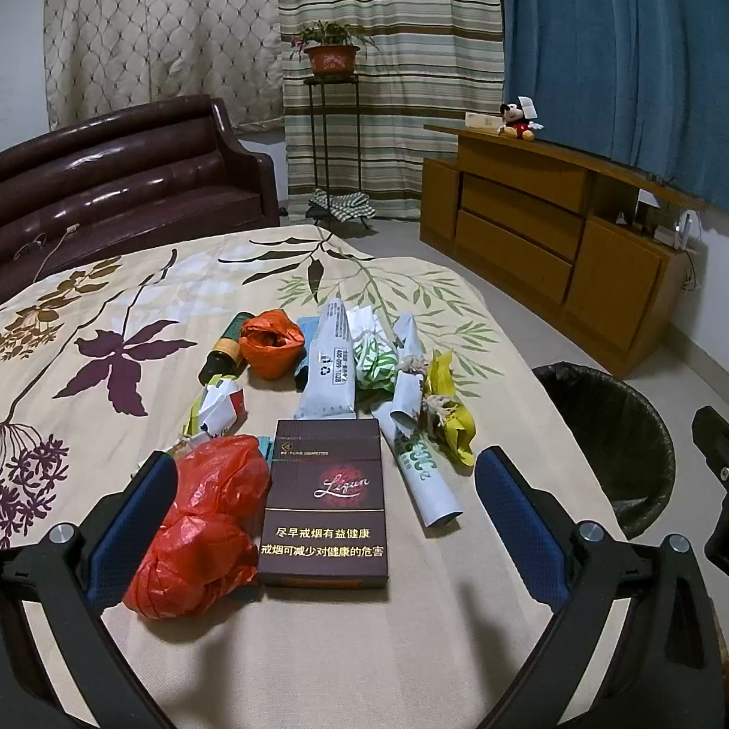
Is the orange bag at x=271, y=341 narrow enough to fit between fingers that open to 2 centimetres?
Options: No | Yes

No

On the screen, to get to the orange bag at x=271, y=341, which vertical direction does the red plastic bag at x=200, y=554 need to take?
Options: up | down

up

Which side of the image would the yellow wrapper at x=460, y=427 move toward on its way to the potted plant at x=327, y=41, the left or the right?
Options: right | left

left

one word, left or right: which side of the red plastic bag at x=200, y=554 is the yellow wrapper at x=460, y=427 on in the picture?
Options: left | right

right

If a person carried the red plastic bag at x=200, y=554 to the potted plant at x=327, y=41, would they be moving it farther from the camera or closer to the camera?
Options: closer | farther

farther

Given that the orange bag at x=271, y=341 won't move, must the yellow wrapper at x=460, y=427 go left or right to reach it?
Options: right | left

left

